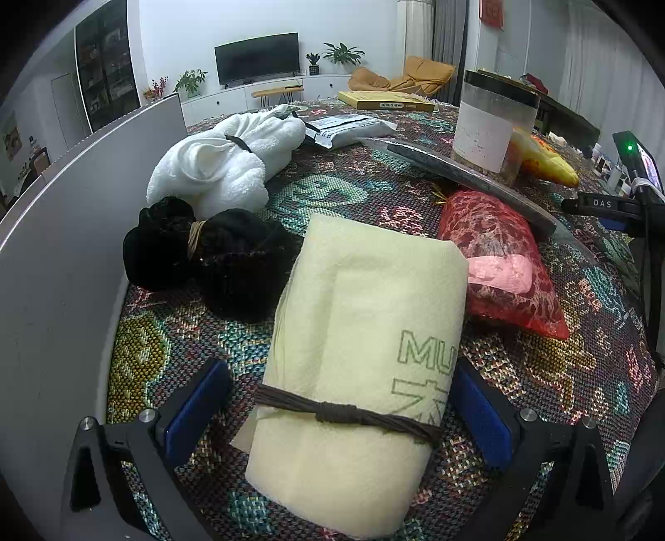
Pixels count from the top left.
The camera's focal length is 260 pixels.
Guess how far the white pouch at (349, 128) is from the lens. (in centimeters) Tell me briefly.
The white pouch at (349, 128) sits about 28.1 centimetres away.
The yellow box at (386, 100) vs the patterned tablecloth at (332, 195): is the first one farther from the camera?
yes
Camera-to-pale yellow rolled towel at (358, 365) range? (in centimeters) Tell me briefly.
That's 7.8 centimetres.
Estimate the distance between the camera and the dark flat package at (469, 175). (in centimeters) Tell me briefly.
Maybe 16.9 centimetres.
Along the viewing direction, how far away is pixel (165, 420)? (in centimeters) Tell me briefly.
Maybe 6.2 centimetres.
